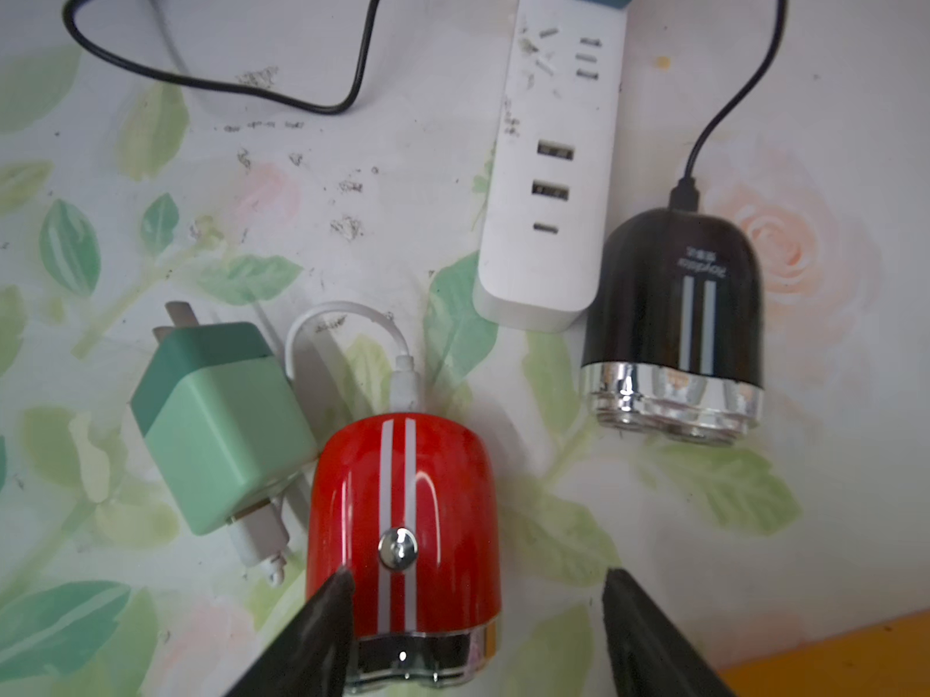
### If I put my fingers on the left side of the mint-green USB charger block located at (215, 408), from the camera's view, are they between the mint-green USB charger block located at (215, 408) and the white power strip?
no

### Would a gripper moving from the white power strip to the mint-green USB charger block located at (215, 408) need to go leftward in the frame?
yes

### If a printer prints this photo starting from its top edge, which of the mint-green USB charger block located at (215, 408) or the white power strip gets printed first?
the white power strip

